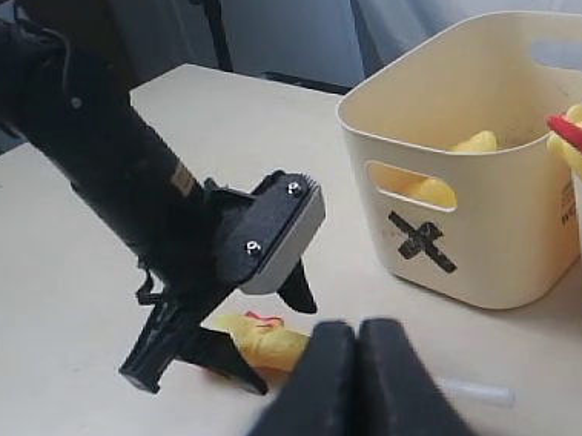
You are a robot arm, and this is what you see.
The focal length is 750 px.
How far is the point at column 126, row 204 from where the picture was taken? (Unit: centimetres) Somewhere near 41.6 centimetres.
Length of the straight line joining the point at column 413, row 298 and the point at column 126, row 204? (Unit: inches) Close to 10.6 inches.
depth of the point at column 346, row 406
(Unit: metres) Looks like 0.091 metres.
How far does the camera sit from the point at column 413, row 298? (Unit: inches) Roughly 23.5 inches.
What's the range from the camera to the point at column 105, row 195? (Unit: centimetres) Roughly 41.1 centimetres.
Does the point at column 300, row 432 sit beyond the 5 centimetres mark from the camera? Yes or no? yes
